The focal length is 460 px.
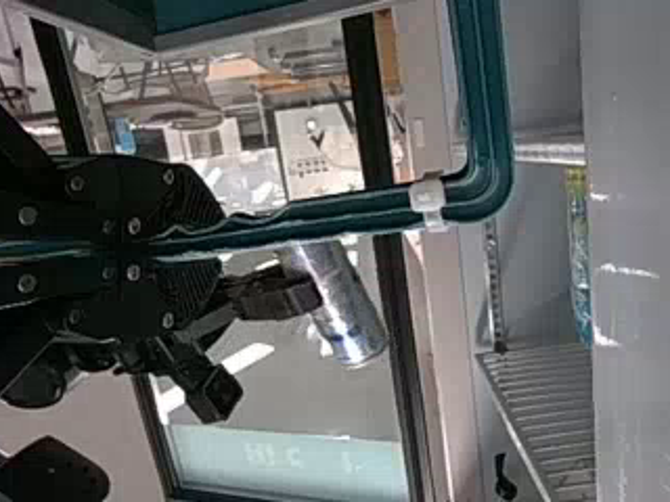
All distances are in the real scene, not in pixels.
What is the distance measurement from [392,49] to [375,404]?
0.54 m

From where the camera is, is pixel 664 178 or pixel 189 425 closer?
pixel 664 178

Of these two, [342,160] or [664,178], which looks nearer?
[664,178]

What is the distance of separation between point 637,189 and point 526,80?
20.69 inches

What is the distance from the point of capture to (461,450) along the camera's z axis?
68.4cm

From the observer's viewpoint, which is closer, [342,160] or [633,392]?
[633,392]

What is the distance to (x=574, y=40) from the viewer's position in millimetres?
531

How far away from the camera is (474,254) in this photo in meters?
0.60

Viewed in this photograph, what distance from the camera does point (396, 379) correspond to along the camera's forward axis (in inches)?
26.57

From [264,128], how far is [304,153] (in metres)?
0.07

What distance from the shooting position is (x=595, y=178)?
0.11 meters

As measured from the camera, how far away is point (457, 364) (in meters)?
0.64

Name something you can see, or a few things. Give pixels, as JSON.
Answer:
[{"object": "held can", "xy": [342, 302]}, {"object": "teal handle", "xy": [488, 105]}]

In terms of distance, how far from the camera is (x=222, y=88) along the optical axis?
69.6 cm

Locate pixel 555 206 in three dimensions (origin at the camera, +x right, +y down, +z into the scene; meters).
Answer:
(0.292, -0.060, 0.581)

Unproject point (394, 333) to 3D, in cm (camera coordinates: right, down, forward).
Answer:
(8.7, 12.0, 65.4)

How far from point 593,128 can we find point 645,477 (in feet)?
0.29

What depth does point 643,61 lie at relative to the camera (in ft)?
0.28
